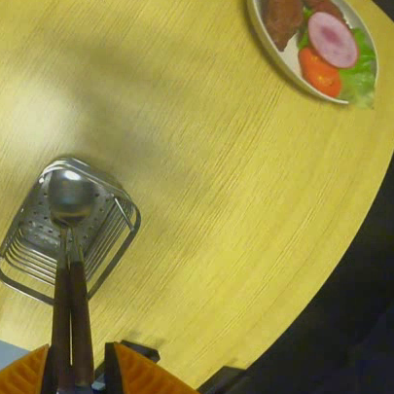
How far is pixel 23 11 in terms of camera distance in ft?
0.754

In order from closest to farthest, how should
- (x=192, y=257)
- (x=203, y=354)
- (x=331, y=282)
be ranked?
(x=192, y=257)
(x=203, y=354)
(x=331, y=282)

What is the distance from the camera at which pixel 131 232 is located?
0.298 meters

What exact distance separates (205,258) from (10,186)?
0.719 ft

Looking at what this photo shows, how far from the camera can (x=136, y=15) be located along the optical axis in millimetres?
267

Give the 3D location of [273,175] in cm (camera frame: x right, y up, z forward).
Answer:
(8.6, 2.7, 34.6)

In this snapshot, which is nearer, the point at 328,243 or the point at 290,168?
the point at 290,168

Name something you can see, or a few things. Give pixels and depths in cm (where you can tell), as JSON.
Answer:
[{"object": "wire cutlery holder", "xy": [36, 246]}, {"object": "metal spoon", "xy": [71, 200], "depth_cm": 27.4}, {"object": "yellow wooden table", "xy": [153, 115], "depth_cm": 29.3}]

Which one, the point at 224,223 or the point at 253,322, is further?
the point at 253,322

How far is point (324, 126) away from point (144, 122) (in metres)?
0.216

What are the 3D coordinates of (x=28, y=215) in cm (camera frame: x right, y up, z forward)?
(-15.3, -1.8, 26.3)

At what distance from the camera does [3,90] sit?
0.795 ft

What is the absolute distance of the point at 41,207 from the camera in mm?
266

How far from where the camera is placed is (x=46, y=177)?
0.858 feet

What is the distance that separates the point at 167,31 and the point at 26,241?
0.279m

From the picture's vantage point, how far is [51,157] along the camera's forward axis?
0.892ft

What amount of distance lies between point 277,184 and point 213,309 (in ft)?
0.593

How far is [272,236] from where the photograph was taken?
0.363 metres
